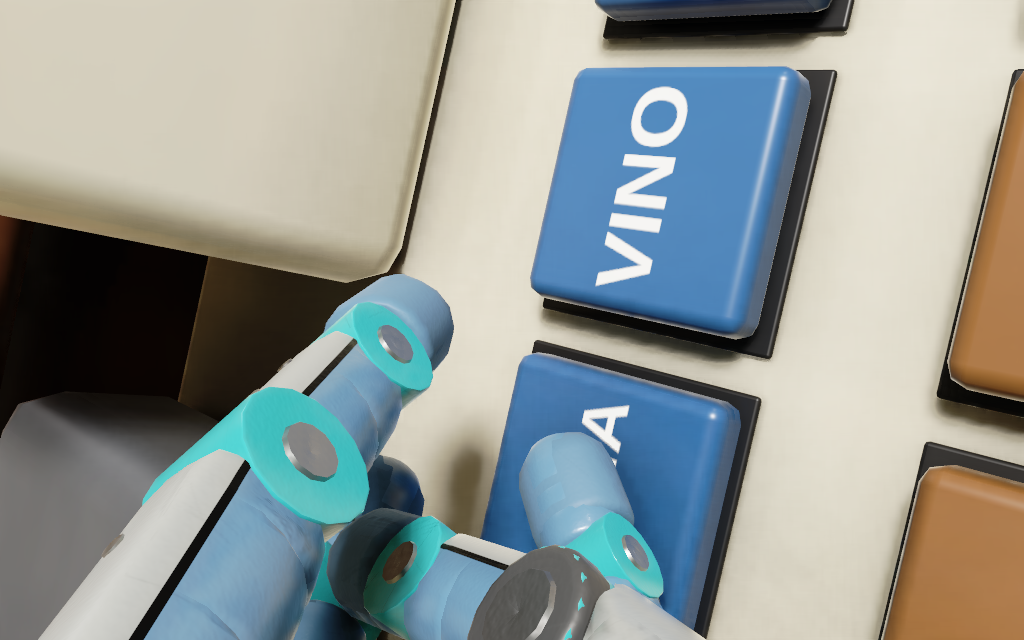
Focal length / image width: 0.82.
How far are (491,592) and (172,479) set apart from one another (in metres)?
0.032

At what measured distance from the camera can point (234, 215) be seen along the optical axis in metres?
0.150

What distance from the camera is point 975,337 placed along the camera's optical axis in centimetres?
10.5

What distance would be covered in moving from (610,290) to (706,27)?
0.049 meters

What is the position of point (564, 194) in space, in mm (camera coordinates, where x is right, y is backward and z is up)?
(9, -148, 22)

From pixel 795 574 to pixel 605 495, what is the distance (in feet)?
0.102

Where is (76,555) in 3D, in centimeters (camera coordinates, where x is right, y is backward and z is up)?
(-8.4, -16.2, -4.5)

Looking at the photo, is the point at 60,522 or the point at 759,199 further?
the point at 60,522

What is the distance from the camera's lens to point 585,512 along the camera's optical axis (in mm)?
123

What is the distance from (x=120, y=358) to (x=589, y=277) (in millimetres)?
245

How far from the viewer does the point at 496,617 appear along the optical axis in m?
0.079

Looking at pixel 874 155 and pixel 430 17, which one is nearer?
pixel 874 155

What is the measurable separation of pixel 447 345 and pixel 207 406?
0.439 ft

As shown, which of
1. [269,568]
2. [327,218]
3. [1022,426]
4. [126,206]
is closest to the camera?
[269,568]

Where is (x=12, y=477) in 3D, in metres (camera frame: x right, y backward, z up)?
(-0.109, -0.185, -0.034)

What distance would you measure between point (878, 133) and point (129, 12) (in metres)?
0.115

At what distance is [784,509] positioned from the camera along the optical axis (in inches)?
5.06

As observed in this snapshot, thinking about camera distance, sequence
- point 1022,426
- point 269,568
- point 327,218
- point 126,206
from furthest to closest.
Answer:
point 327,218 → point 126,206 → point 1022,426 → point 269,568

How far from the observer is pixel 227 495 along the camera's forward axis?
66mm

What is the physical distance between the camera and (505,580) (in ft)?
0.271

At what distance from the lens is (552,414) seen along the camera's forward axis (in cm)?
14.7

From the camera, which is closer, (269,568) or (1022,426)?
(269,568)

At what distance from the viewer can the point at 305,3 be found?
152mm
